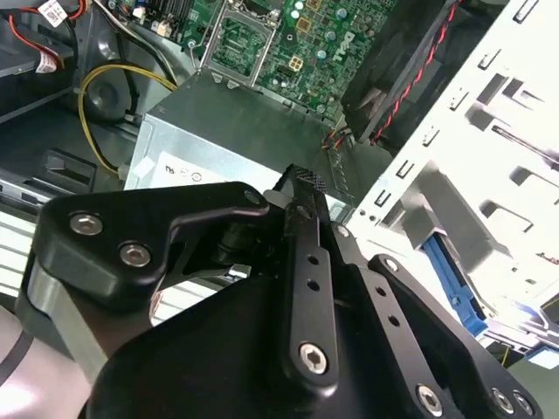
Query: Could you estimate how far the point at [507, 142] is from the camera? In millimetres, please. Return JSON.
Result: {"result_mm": 353}
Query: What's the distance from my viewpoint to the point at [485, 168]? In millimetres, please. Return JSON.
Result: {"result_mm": 369}
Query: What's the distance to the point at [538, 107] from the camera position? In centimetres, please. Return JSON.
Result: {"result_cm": 33.3}
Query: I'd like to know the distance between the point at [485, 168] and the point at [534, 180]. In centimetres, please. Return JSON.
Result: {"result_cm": 5.2}
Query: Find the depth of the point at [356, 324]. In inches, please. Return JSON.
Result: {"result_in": 3.4}
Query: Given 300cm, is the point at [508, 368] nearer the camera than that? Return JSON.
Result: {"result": true}
